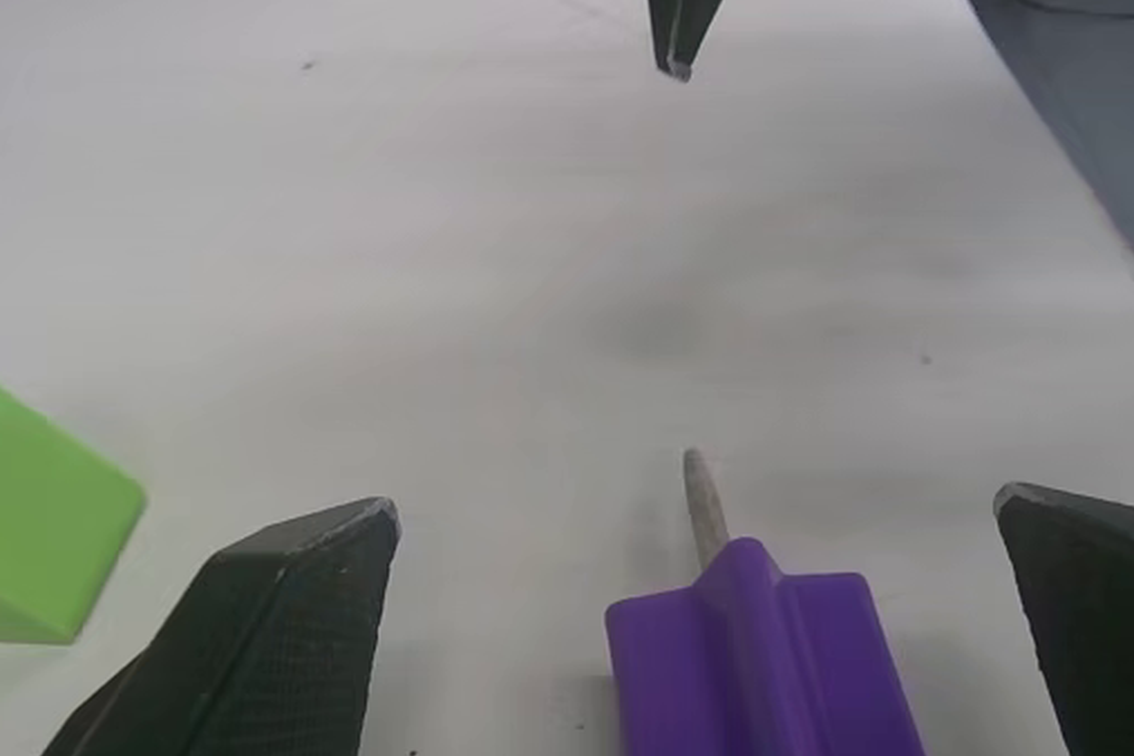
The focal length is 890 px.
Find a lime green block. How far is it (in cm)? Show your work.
Position in the image: (21, 520)
Endpoints: (18, 639), (27, 407)
Apparent size = sqrt((27 - 18)^2 + (639 - 407)^2) = 232 px
Real size: about 3.5 cm
Depth = focal length * real size / apparent size = 890 * 3.5 / 232 = 13.4 cm
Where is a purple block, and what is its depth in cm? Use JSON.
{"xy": [766, 716], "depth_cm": 9.1}
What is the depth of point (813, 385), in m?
0.162
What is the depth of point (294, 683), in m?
0.072
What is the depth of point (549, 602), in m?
0.132
